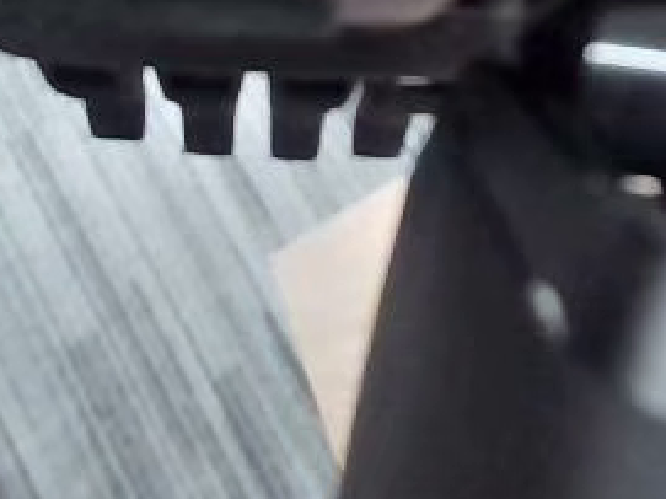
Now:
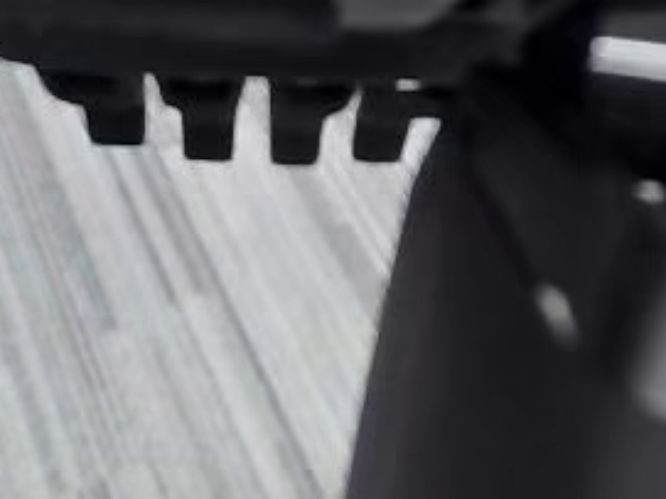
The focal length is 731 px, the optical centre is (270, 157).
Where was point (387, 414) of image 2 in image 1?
on the gripper
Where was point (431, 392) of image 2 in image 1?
on the gripper
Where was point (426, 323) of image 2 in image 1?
on the gripper
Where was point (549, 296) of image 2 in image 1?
on the gripper
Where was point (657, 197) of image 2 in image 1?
on the gripper
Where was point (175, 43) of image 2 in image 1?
on the gripper
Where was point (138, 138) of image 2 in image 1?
on the gripper
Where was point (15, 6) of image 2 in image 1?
on the gripper
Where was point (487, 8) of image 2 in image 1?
on the gripper
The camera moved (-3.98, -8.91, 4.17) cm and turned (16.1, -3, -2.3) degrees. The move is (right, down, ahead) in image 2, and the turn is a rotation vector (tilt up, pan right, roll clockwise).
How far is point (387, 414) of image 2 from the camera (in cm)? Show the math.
Match in image 1: it moves with the camera, so can't triangulate
Depth ≈ 7.8 cm
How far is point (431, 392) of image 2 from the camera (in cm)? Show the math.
Match in image 1: it moves with the camera, so can't triangulate
Depth ≈ 6.7 cm
